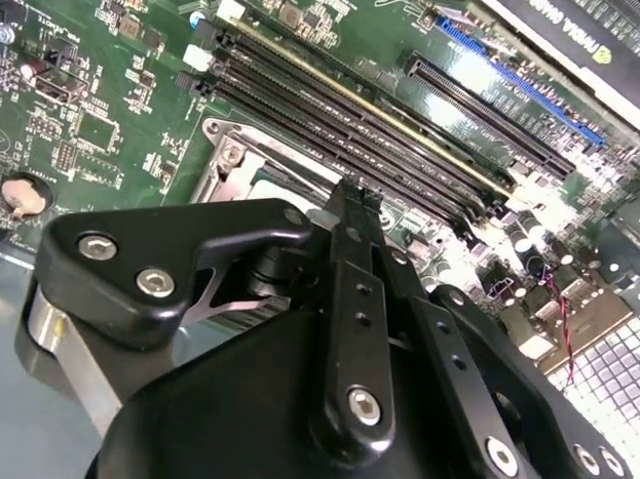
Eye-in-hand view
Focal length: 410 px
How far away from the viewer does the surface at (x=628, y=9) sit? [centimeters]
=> 15.0
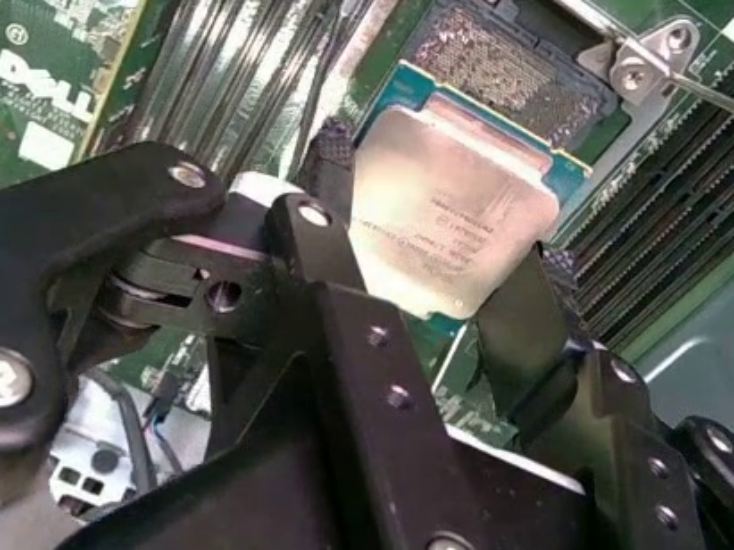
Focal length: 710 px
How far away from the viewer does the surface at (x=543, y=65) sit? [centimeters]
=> 16.9
